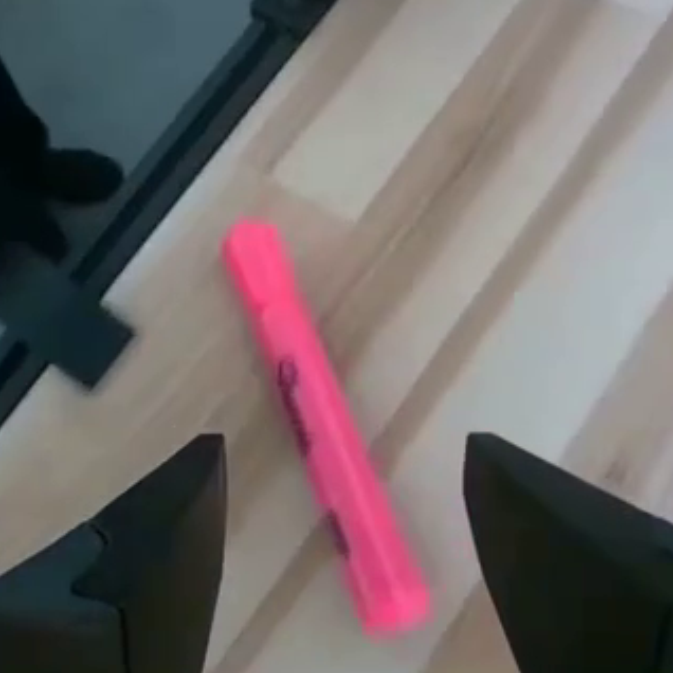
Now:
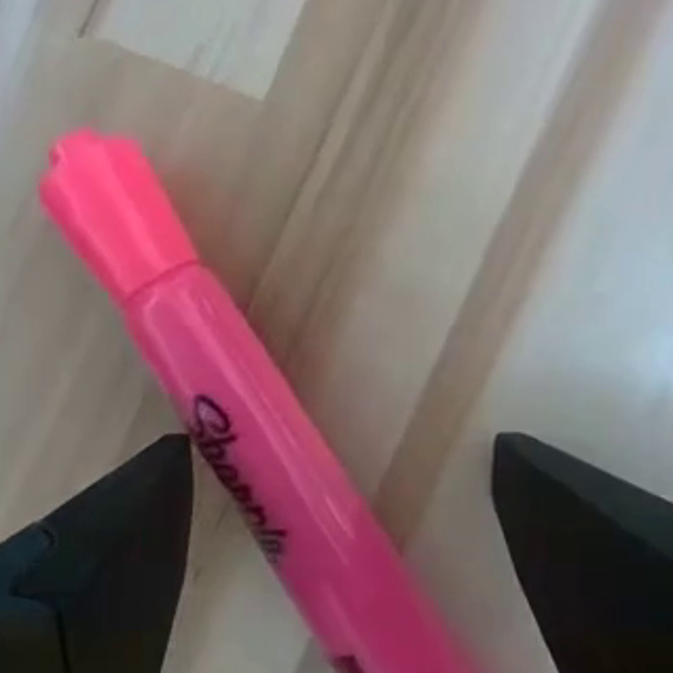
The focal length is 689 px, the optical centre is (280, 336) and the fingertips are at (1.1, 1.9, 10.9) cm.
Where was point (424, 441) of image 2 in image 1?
[407, 417]
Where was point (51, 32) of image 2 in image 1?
[246, 169]
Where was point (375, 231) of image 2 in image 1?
[400, 298]
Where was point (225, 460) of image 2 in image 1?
[291, 394]
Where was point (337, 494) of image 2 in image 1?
[350, 437]
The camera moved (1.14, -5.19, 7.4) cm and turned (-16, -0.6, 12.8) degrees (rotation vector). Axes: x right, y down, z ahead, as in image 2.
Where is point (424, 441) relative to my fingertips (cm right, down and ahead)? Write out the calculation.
In image 1: (407, 417)
Lens distortion: small
With the camera's turn undone = (407, 417) rotated by (16, 0.6, -12.8) degrees = (409, 193)
Shift in y = 193 - 441 = -248 px
Pixels from centre = 193 - 336 = -143 px
Depth = (focal length · move down - pixels from centre · move ahead) / shift = (689 · (-5.19) - (-143) · 7.4) / (-248) = (-3575.91 - (-1058.2)) / (-248) = -2517.71 / (-248) = 10.2 cm
Right of the camera = (x - centre x) · depth / focal length = (424 - 280) · 10.2 / 689 = 2.1 cm
Down from the camera = (y - centre y) · depth / focal length = (441 - 336) · 10.2 / 689 = 1.6 cm
Offset = (right, down, depth) - fingertips = (2.1, 1.6, 10.2) - (1.1, 1.9, 10.9) = (1.0, -0.3, -0.7) cm
Would closing now pinch that exact spot? yes
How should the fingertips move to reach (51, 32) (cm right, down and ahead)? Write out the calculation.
In image 1: (246, 169)
Lens distortion: small
With the camera's turn undone = (246, 169) rotated by (16, 0.6, -12.8) degrees = (186, -41)
Shift in x = 186 - 51 = 135 px
Pixels from centre = 186 - 280 = -94 px
Depth = (focal length · move right - pixels from centre · move ahead) / shift = (689 · 1.14 - (-94) · 7.4) / 135 = (785.46 - (-695.6)) / 135 = 1481.06 / 135 = 11.0 cm
Right of the camera = (x - centre x) · depth / focal length = (51 - 280) · 11.0 / 689 = -3.7 cm
Down from the camera = (y - centre y) · depth / focal length = (32 - 336) · 11.0 / 689 = -4.9 cm
Offset = (right, down, depth) - fingertips = (-3.7, -4.9, 11.0) - (1.1, 1.9, 10.9) = (-4.8, -6.8, 0.1) cm
Would closing now pinch that exact spot? no
